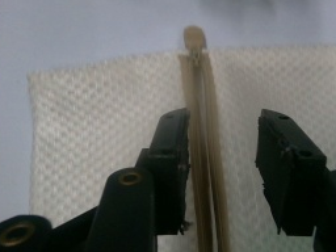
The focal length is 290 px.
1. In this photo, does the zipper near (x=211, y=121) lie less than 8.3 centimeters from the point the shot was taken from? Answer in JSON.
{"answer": false}
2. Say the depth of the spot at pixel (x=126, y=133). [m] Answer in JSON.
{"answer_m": 0.143}
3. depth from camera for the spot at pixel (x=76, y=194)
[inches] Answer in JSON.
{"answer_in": 5.4}
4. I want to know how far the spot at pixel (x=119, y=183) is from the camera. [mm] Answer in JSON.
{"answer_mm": 72}
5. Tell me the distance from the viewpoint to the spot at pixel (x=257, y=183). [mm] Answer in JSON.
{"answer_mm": 136}
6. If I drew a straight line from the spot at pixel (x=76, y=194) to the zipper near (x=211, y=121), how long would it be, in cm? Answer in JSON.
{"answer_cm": 7.3}
